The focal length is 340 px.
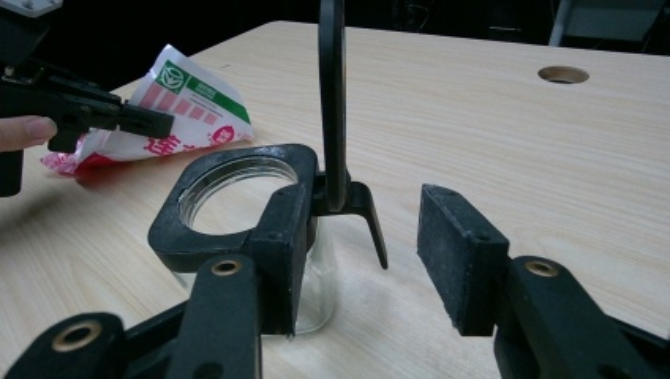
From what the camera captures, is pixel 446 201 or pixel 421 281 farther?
pixel 421 281

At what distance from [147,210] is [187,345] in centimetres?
27.6

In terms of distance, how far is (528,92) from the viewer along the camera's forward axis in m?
0.363

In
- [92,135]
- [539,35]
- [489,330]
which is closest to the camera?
[489,330]

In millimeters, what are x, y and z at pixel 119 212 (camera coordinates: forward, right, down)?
(294, -185, 20)

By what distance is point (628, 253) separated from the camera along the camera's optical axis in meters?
0.204

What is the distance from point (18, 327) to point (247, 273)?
0.818 ft

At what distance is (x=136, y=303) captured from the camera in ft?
0.723

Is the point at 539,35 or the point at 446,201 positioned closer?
the point at 446,201

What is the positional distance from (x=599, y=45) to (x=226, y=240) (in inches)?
68.20

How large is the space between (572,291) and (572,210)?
0.692 feet

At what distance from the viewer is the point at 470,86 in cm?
38.8

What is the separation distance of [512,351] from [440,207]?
35 millimetres

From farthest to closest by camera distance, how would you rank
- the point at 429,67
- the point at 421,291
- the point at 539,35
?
the point at 539,35
the point at 429,67
the point at 421,291

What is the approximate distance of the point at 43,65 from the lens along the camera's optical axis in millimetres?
260

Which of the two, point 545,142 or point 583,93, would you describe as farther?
point 583,93

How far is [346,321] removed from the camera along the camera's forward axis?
0.194 metres

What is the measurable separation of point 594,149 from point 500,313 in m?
0.281

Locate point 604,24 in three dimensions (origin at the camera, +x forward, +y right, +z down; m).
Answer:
(1.256, 0.994, -0.607)

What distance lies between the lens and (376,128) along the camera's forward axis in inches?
13.52

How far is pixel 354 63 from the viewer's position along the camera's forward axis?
477 mm

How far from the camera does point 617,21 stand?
122.9 centimetres

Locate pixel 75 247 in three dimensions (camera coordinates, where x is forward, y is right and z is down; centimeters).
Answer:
(26.8, -20.4, 4.6)
